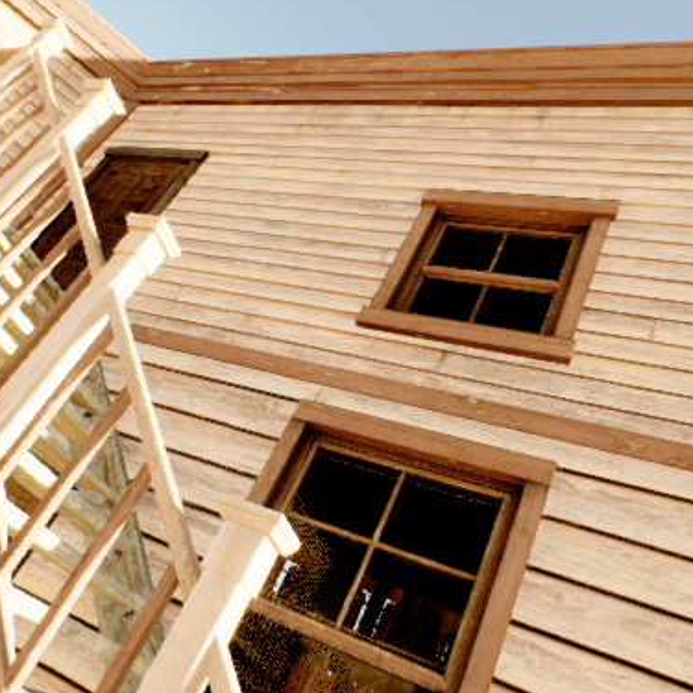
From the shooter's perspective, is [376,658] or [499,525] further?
[499,525]

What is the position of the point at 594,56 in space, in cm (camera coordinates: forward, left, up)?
(511, -187, 218)

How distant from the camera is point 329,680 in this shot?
11990mm

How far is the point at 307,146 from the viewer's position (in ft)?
17.8

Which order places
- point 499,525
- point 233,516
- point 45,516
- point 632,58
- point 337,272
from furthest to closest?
point 632,58 > point 337,272 > point 499,525 > point 45,516 > point 233,516

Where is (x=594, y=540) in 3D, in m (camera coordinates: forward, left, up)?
(2.70, -1.12, -0.90)

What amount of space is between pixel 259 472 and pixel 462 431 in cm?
114

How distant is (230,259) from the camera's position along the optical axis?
461 cm

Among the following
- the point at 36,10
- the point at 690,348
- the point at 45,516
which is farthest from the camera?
the point at 36,10

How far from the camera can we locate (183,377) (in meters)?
3.86

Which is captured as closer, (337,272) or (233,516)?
(233,516)

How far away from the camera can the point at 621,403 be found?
10.4 feet

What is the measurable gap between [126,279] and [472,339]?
2108 mm

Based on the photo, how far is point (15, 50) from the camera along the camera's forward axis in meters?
3.82

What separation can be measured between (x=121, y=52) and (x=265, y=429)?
5.32 m

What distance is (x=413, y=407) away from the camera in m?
3.38

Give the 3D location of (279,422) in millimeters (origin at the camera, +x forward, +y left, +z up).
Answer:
(3475, 407, -463)

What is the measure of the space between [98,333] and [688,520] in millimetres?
2619

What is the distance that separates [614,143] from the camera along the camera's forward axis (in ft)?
15.1

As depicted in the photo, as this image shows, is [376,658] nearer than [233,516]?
No

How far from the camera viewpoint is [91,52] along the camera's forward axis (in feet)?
21.9

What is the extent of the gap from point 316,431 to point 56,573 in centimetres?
168

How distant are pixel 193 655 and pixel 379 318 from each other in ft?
9.34
